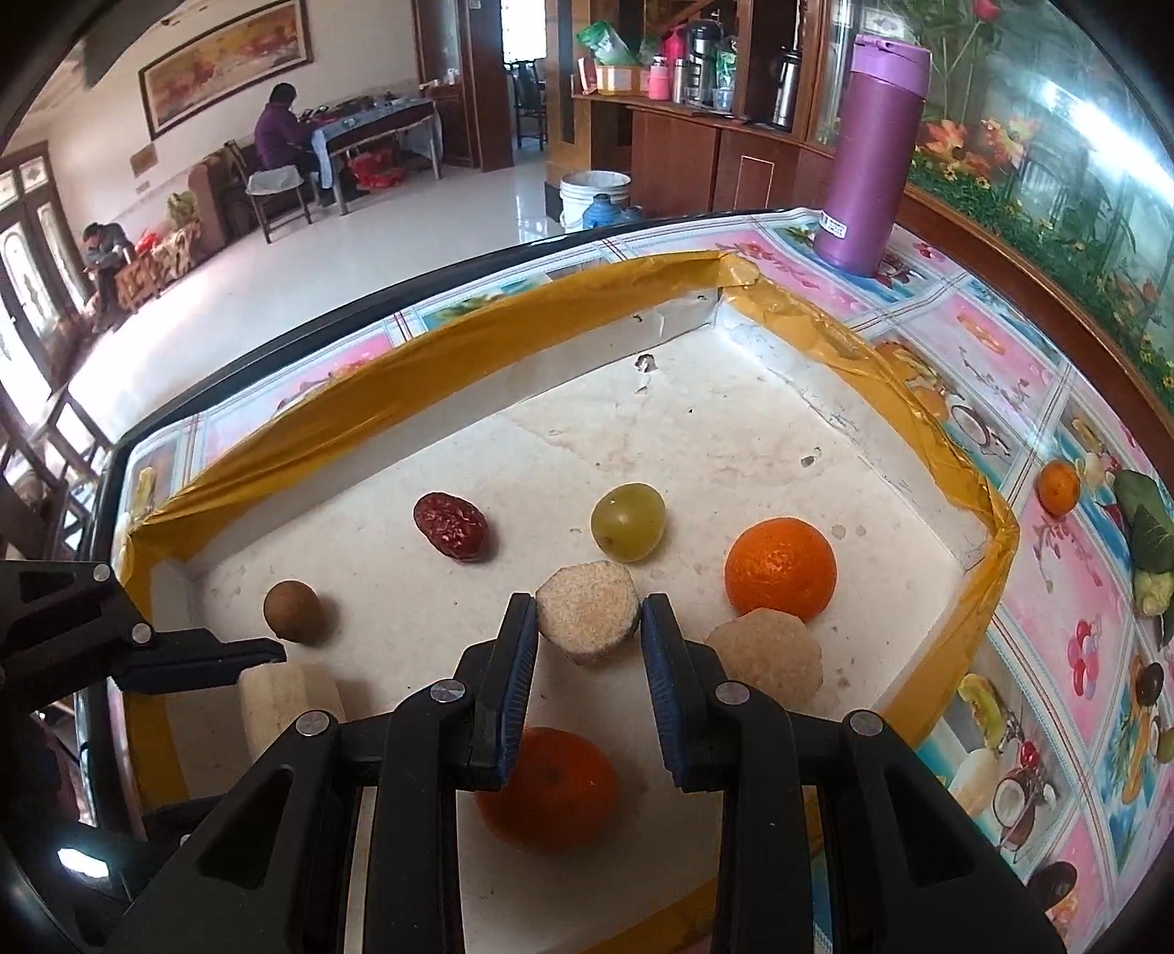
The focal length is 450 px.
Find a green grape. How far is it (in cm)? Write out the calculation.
Position in the image: (628, 522)
Opposite edges: (598, 546), (663, 499)
Size in the image = √((663 - 598)² + (546 - 499)²) = 80 px
True size ≈ 2.5 cm
Depth = focal length × true size / size in the image = 450 × 2.5 / 80 = 14.1 cm
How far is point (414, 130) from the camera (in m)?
2.661
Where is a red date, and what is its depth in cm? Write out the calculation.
Position in the image: (450, 525)
Opposite edges: (433, 546), (474, 505)
Size in the image = √((474 - 433)² + (546 - 505)²) = 58 px
True size ≈ 1.9 cm
Depth = focal length × true size / size in the image = 450 × 1.9 / 58 = 14.7 cm
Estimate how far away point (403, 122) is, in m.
2.247
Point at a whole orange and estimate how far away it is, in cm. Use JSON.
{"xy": [780, 558], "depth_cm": 11.7}
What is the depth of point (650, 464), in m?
0.170
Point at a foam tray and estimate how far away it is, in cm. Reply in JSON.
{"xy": [734, 441], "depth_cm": 17.6}
